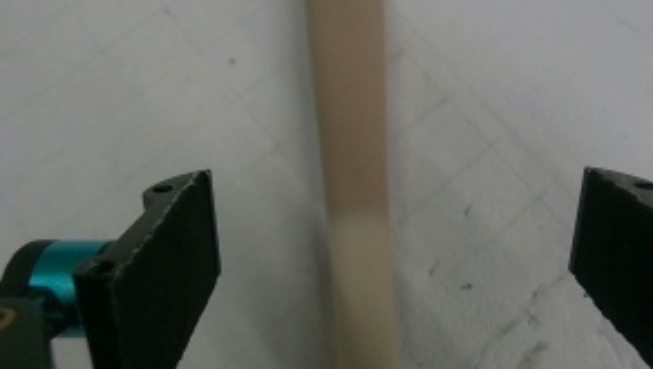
Looking through the camera, the spot at (112, 269) is about 6.7 cm away.
The camera sees the spot at (311, 267) at a depth of 12.9 cm.
The Euclidean distance from the spot at (311, 267) to the spot at (580, 126) measures 8.6 cm.
The picture puts the spot at (611, 124) at a depth of 13.5 cm.
From the viewpoint of this photo, the spot at (36, 57) is 14.2 cm away.
